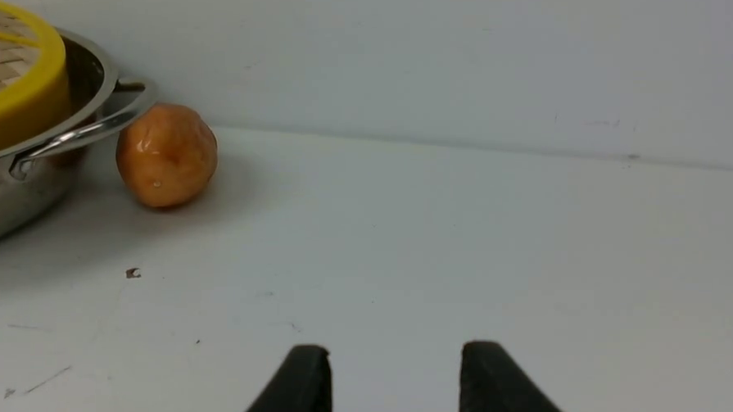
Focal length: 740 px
### What's the spatial distance between the surface at [196, 406] and the surface at [640, 134]?
The straight-line distance between the surface at [196, 406] and the surface at [640, 134] is 400mm.

### Depth reading at the surface at [712, 176]?
The depth of the surface at [712, 176] is 568mm.

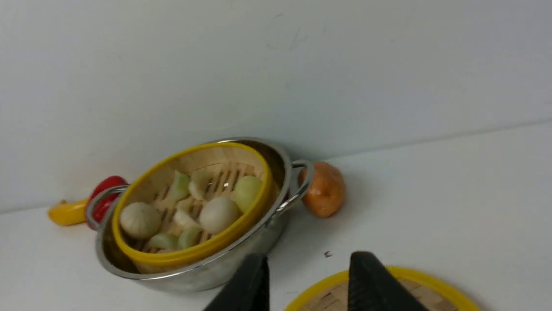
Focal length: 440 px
### What's the spatial distance between the surface at [371, 3] and the surface at [220, 159]?
The straight-line distance between the surface at [371, 3] and the surface at [220, 159] is 308mm.

### Depth reading at the surface at [292, 81]?
The depth of the surface at [292, 81] is 618mm.

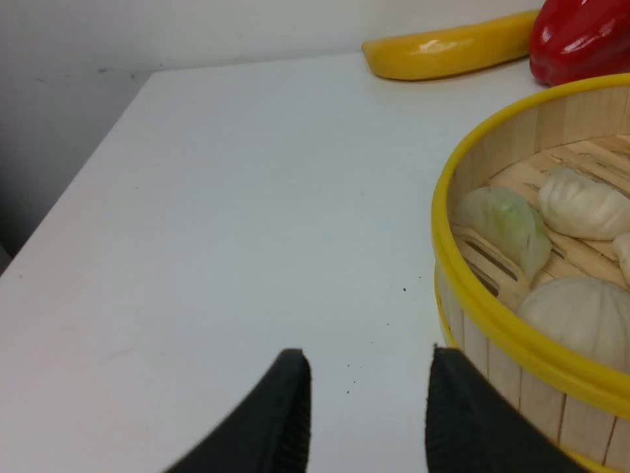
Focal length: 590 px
### What's the spatial distance between the surface at [174, 96] and the surface at [526, 124]?
The straight-line distance between the surface at [174, 96] and the surface at [526, 124] is 323mm.

### Depth reading at the surface at [526, 124]?
The depth of the surface at [526, 124] is 331mm.

